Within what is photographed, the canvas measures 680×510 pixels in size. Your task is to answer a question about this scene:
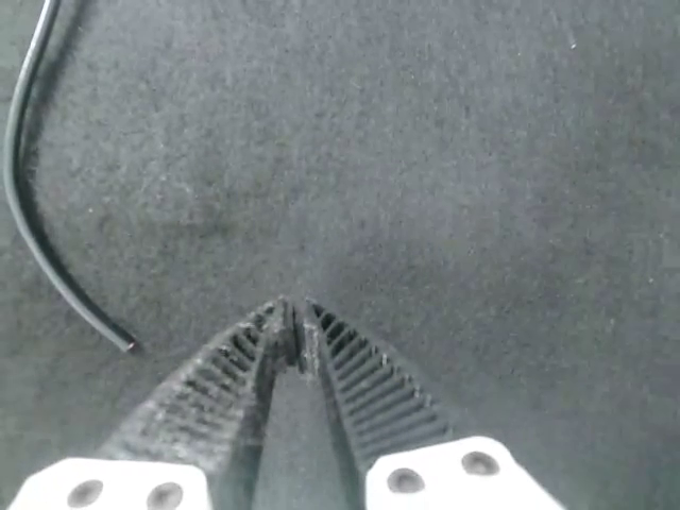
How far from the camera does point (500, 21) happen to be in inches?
6.07

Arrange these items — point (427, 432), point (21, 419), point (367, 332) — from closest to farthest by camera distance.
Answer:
point (427, 432)
point (367, 332)
point (21, 419)

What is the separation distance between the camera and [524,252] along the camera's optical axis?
15.1 cm

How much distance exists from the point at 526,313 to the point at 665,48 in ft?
0.32

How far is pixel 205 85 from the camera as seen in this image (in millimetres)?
152

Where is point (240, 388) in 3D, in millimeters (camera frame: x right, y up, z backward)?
(-18, -28, -95)

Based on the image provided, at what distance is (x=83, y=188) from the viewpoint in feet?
0.49

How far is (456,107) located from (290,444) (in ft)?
0.38

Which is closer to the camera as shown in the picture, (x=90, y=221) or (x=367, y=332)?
(x=367, y=332)

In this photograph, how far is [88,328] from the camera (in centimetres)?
14.8

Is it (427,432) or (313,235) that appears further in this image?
(313,235)

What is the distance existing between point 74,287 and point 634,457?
0.594ft

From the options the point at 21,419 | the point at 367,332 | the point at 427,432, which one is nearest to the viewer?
the point at 427,432

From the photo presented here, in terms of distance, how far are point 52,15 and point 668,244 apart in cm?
20.6

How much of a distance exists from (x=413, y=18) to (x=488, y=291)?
8.9 centimetres

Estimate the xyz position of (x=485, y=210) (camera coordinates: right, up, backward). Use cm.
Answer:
(4.7, 1.2, -15.2)

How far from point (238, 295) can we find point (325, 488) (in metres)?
0.06

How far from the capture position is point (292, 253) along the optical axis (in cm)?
15.0

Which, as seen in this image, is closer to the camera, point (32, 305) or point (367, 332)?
point (367, 332)

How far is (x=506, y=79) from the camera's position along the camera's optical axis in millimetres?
154

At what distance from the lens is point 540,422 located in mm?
150

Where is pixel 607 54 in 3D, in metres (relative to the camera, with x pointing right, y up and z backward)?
(0.087, 0.062, -0.154)

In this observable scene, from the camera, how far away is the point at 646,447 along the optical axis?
0.15 metres
